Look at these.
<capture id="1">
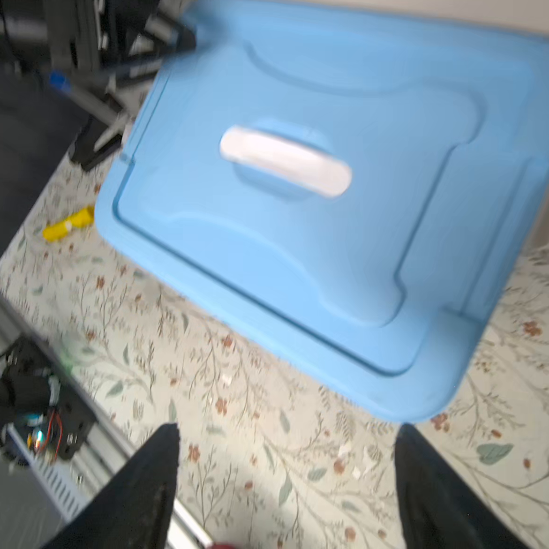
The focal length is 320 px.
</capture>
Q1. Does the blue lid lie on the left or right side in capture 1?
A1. right

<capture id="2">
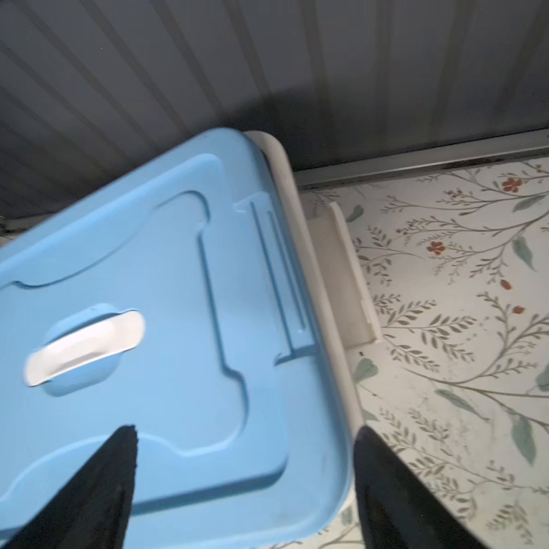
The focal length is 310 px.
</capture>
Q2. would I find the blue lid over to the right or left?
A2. left

